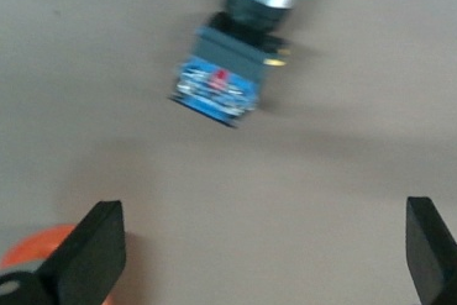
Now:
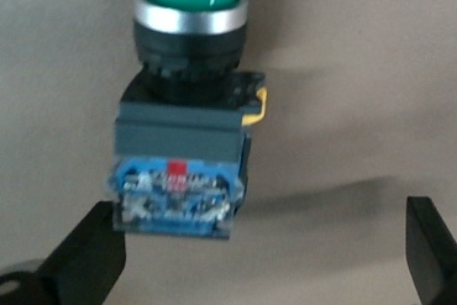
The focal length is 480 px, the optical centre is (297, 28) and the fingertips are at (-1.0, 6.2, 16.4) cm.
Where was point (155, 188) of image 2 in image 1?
[204, 82]
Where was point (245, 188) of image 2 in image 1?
[257, 102]
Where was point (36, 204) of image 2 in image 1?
[116, 70]
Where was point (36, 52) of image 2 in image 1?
out of view
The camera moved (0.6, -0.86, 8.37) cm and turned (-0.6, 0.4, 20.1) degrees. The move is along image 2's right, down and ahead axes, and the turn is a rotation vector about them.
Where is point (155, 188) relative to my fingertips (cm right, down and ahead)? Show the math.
In image 1: (204, 82)
Lens distortion: small
Corrected for the turn = (204, 82) rotated by (0.6, -0.4, -20.1) degrees = (224, 106)
Disparity in y = 106 - 188 = -82 px
Pixels from centre = 106 - 28 = 78 px
Depth = (focal length · move down - pixels from centre · move ahead) / disparity = (480 · (-0.86) - 78 · 8.37) / (-82) = (-412.8 - 652.86) / (-82) = -1065.66 / (-82) = 13.0 cm
Right of the camera = (x - centre x) · depth / focal length = (155 - 297) · 13.0 / 480 = -3.8 cm
Down from the camera = (y - centre y) · depth / focal length = (188 - 28) · 13.0 / 480 = 4.3 cm
From the fingertips = (right, down, depth) - fingertips = (-3.8, 4.3, 13.0) - (-1.0, 6.2, 16.4) = (-2.8, -1.9, -3.4) cm
If I closed now, would that point be between the fingertips? no
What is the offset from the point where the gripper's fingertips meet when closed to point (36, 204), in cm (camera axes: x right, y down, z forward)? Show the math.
In image 1: (116, 70)
Lens distortion: small
Corrected for the turn = (116, 70) rotated by (0.6, -0.4, -20.1) degrees = (137, 125)
Disparity in x = 137 - 36 = 101 px
Pixels from centre = 137 - 297 = -160 px
Depth = (focal length · move right - pixels from centre · move ahead) / disparity = (480 · 0.6 - (-160) · 8.37) / 101 = (288 - (-1339.2)) / 101 = 1627.2 / 101 = 16.1 cm
Right of the camera ≈ -8.9 cm
Down from the camera ≈ 6.0 cm
From the fingertips = (right, down, depth) - fingertips = (-8.9, 6.0, 16.1) - (-1.0, 6.2, 16.4) = (-7.9, -0.2, -0.3) cm
If I closed now, would that point be between the fingertips? no
